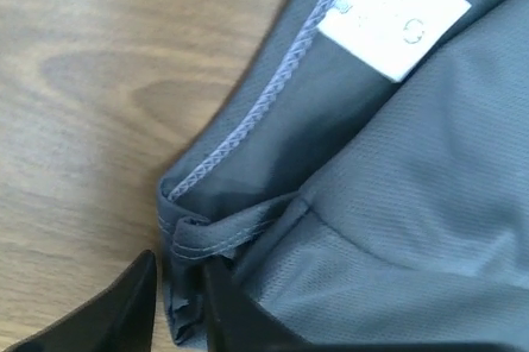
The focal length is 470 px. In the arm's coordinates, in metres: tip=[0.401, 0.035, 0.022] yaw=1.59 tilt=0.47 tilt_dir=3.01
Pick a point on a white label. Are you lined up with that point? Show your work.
White label: pixel (390, 13)
Going straight down, the gripper lands at: (176, 261)
Offset right in the image ≈ 0.056 m
Offset up in the image ≈ 0.074 m
Image right, in the arm's axes = (cos(yaw), sin(yaw)) = (cos(1.59), sin(1.59)) = (-0.019, 1.000)
Image up, in the arm's axes = (-sin(yaw), cos(yaw)) = (-1.000, -0.019)
Move = offset right · image right + offset up · image up = 0.056 · (-0.019, 1.000) + 0.074 · (-1.000, -0.019) = (-0.075, 0.055) m
Target = tip + move = (0.401, 0.035) + (-0.075, 0.055) = (0.326, 0.090) m
Distance to move = √((-0.075)² + 0.055²) = 0.093 m
Lined up (within 0.02 m)? 0.093 ≥ 0.02, so no
